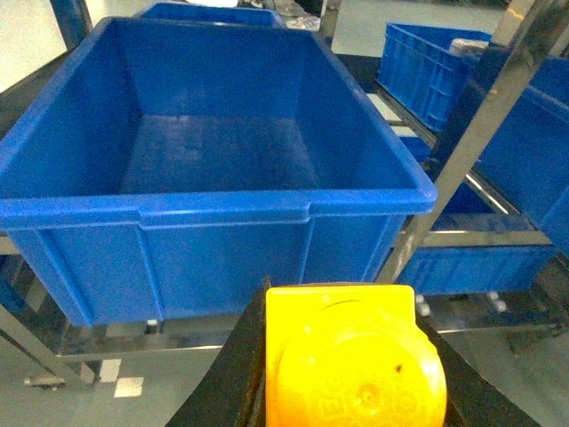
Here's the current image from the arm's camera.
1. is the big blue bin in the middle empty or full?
Looks empty
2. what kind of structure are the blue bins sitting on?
They're sitting on a grey metal rack or frame.
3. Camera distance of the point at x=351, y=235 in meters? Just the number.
0.298
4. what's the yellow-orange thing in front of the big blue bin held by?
It's held by the dark gripper at the bottom of the view.
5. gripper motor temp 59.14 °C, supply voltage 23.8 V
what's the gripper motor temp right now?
The gripper motor is at 59.14 °C.
